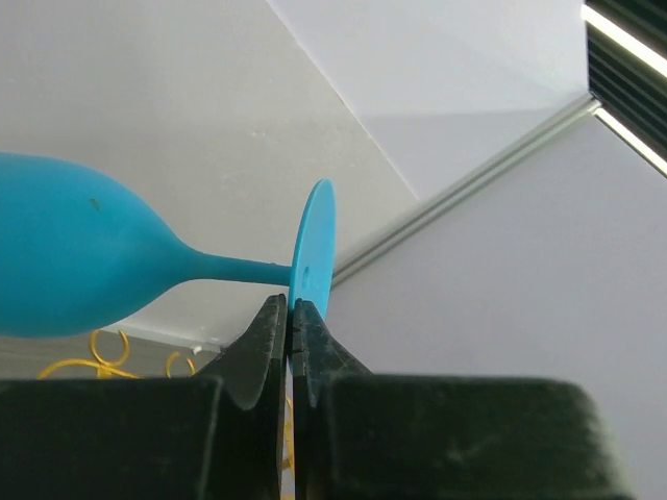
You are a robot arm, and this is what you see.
Input: Is the spot at pixel (x=163, y=124) at less than 1300 mm from the camera?
Output: Yes
Input: What's the camera's distance to the spot at pixel (x=265, y=311)? Reply in plain English.
Output: The depth is 124 mm.
Input: How far off is the spot at pixel (x=616, y=166) from the spot at pixel (x=265, y=311)? Reply in plain English.
Output: About 905 mm.
Input: I want to know how far the spot at pixel (x=144, y=176) is from the camera. Reply in plain English.
Output: Roughly 604 mm.
